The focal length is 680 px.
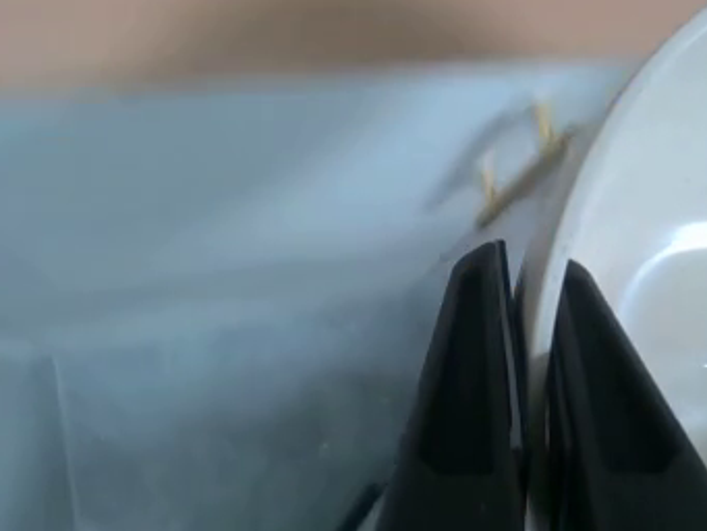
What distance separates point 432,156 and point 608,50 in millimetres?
111

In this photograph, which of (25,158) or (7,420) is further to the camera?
(7,420)

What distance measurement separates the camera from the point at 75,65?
0.645 ft

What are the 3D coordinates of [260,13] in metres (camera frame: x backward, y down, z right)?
(-0.210, -0.074, -0.026)

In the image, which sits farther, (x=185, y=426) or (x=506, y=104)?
(x=185, y=426)

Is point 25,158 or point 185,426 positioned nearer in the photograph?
point 25,158

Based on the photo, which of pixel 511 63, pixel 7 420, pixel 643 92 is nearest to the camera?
pixel 643 92

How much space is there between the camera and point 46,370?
2.902 feet

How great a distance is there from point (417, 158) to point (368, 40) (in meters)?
0.117

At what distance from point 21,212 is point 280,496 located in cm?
71.2

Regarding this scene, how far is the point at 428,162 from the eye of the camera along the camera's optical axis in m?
0.335

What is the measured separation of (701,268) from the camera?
15.7 cm

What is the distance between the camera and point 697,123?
0.440 ft

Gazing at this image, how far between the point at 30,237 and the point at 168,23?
0.607 feet

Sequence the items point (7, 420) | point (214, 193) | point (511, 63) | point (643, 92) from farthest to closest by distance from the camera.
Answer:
point (7, 420), point (214, 193), point (511, 63), point (643, 92)

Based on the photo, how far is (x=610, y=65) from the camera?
9.21 inches

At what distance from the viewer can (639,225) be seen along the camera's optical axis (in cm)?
14.7

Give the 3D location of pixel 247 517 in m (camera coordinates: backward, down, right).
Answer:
(-0.925, 0.341, -0.139)

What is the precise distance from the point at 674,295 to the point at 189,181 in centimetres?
21.5

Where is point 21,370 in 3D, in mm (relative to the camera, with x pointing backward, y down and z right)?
(-790, 116, -353)

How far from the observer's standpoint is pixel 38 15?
0.199 m

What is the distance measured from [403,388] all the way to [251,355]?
8.62 inches

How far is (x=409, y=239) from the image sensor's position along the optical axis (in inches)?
20.57
